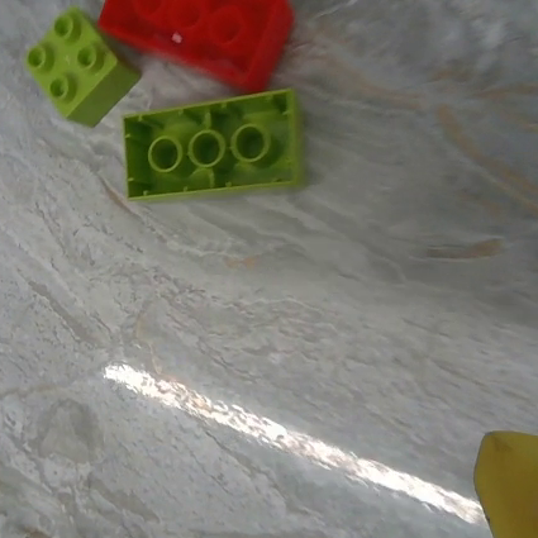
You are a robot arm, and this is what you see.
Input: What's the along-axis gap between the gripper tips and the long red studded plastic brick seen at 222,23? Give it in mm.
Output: Approx. 120 mm.
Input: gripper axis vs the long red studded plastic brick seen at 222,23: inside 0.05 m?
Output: no
